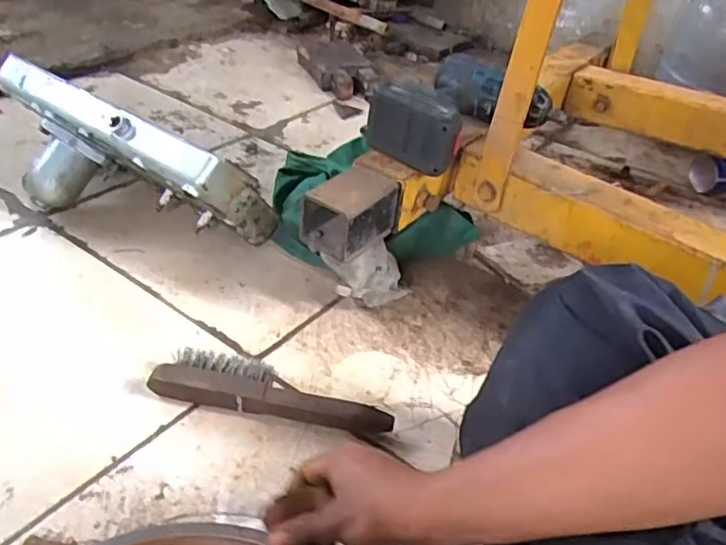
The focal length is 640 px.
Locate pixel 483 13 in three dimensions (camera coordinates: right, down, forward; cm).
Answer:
(31.5, -67.7, 166.1)

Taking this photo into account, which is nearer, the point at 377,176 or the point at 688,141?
the point at 377,176

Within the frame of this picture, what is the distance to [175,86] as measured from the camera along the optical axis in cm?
124.5

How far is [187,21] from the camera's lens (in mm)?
1487

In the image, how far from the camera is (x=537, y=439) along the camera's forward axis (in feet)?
1.276

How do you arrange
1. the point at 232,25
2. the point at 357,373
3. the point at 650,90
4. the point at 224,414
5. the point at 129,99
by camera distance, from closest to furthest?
the point at 224,414
the point at 357,373
the point at 650,90
the point at 129,99
the point at 232,25

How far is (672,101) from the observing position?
1010 mm

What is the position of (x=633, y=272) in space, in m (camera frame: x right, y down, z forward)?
(0.201, 0.000, 0.471)

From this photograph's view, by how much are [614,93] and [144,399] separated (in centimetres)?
86.1

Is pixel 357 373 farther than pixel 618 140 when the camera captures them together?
No

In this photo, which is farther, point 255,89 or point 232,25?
point 232,25

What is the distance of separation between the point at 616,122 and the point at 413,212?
0.514 m

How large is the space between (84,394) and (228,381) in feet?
0.488

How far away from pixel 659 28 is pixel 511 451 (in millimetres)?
1300

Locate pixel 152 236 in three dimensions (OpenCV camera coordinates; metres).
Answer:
(-0.277, -0.048, 0.840)

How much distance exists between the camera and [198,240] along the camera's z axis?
33.47 inches

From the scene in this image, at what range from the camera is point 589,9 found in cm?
150.2

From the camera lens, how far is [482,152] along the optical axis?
0.774m

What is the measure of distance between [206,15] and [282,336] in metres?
1.097

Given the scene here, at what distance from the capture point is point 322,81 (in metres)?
1.315

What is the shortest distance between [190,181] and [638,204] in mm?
505

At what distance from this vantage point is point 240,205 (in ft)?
2.550

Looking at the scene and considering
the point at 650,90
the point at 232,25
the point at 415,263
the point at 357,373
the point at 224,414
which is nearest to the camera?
the point at 224,414
